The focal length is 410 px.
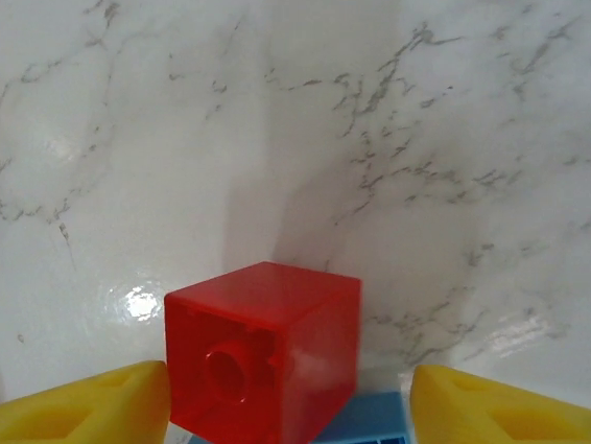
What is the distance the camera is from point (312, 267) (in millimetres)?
124

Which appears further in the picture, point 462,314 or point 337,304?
point 462,314

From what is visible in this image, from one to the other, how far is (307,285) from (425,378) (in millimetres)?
35

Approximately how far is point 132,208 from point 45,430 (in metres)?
0.073

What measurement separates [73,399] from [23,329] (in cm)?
9.2

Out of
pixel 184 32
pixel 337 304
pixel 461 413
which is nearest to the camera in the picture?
pixel 461 413

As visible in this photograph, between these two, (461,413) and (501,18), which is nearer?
(461,413)

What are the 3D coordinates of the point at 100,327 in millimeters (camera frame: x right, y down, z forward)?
(-66, 36, 138)

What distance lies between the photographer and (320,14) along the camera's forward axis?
0.113 metres

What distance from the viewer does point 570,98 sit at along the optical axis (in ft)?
0.352

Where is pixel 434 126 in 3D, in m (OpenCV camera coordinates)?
(0.038, -0.026, 0.113)

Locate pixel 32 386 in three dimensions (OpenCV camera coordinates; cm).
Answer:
(-9.5, 5.9, 14.5)

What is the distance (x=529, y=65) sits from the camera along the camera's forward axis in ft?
0.353

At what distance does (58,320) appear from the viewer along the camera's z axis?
0.458ft

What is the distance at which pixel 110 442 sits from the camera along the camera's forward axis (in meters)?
0.064

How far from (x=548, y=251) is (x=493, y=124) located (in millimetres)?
38

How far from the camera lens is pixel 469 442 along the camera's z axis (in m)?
0.066

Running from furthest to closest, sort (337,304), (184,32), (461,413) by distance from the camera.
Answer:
(184,32)
(337,304)
(461,413)

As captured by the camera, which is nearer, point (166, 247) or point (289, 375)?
point (289, 375)

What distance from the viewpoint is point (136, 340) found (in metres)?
0.136

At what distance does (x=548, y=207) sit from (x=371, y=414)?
7.5 cm

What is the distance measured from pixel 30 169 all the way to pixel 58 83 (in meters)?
0.030

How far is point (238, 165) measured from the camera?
0.122 m
